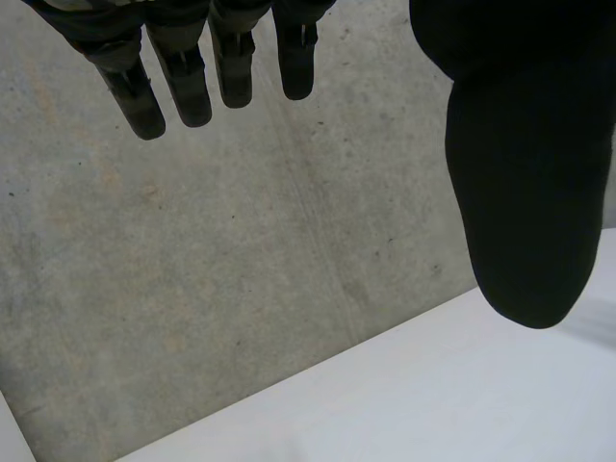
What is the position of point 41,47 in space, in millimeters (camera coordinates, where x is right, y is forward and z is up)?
(-416, 584, 291)

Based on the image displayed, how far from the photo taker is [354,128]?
724 millimetres

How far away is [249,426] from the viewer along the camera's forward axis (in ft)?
2.004

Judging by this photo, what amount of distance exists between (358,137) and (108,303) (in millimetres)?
536

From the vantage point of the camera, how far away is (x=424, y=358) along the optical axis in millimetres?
620

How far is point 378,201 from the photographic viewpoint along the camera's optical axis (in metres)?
0.743

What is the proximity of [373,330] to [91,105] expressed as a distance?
0.642 metres

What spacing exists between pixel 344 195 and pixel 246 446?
454 mm

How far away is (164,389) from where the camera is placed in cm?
65.7

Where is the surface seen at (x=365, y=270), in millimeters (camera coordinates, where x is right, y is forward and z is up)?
(111, 743, -72)

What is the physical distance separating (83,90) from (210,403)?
1.878 feet

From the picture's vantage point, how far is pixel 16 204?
1.927ft

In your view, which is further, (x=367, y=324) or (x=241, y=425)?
(x=367, y=324)

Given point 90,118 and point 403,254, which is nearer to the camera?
point 90,118

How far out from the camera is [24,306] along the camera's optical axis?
59.8 cm

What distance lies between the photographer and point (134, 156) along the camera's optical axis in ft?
2.056

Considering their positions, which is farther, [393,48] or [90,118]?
[393,48]

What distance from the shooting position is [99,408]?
24.91 inches

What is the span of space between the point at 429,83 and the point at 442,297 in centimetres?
44.1

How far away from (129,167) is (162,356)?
328mm

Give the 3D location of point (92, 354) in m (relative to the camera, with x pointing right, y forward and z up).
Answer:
(-0.361, 0.626, -0.202)
